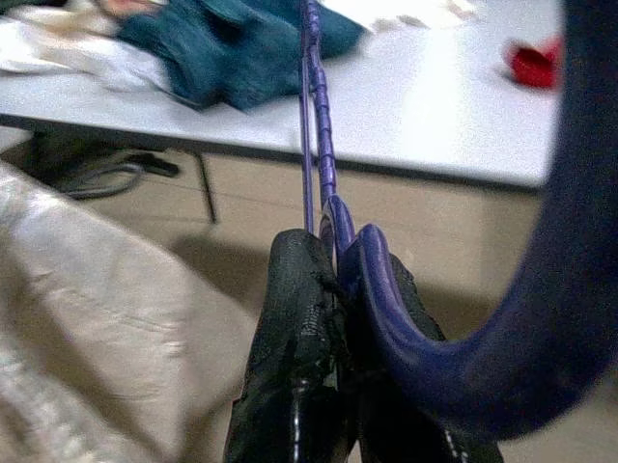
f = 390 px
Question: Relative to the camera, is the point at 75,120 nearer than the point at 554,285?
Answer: no

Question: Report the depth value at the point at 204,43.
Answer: 14.0 in.

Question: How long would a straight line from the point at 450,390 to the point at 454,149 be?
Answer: Close to 10.3 in.

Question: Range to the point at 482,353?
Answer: Depth: 2.5 in.

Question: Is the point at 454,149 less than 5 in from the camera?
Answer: no

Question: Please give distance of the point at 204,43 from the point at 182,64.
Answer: Somewhere around 1.1 in.

